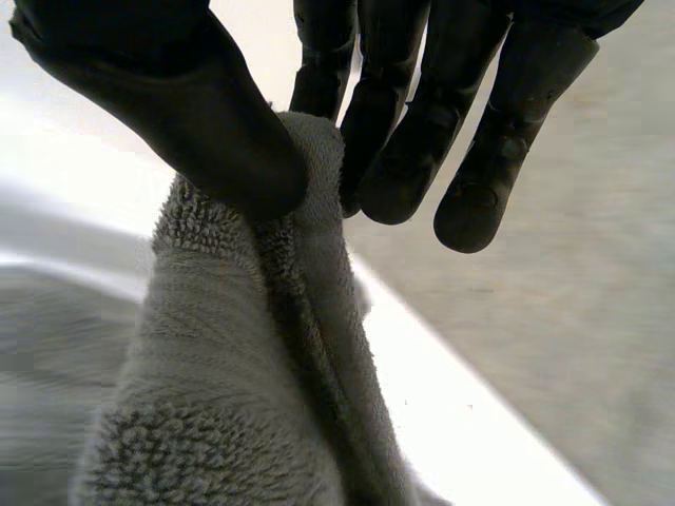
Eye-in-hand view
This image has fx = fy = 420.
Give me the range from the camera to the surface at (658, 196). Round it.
50 cm
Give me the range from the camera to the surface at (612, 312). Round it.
51 cm
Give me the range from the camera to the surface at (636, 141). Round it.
53 cm
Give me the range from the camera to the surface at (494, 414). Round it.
53 cm
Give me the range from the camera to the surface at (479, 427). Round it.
48 cm
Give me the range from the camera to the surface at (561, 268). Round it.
56 cm
